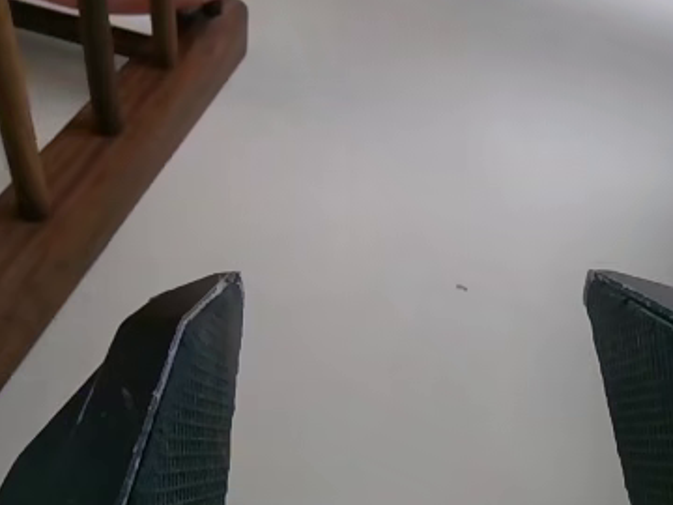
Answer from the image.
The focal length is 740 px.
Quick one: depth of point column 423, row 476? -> 0.169 meters
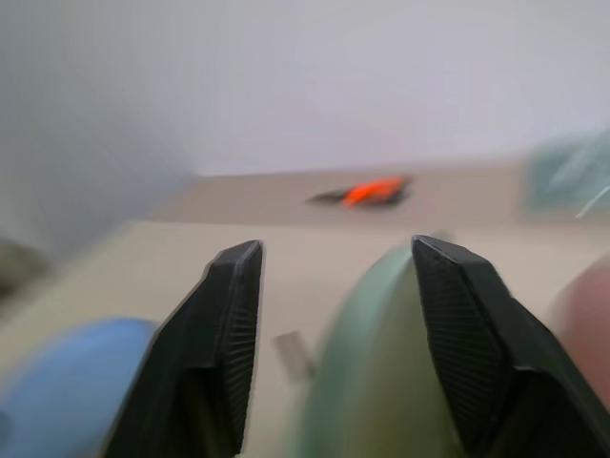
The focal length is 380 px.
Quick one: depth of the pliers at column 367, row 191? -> 0.570 meters
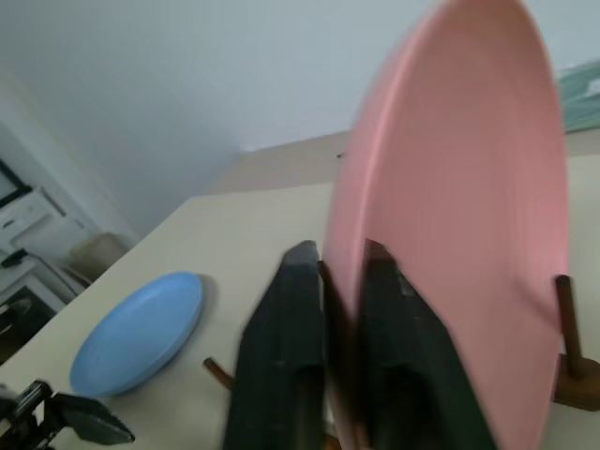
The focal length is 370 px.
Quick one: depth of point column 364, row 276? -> 0.073 meters
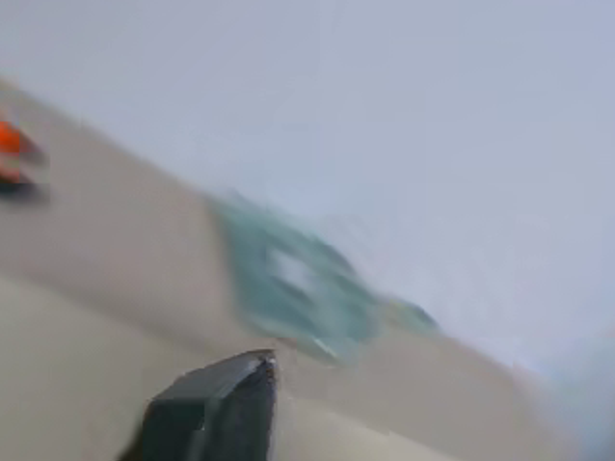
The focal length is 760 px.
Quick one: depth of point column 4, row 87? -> 0.539 meters
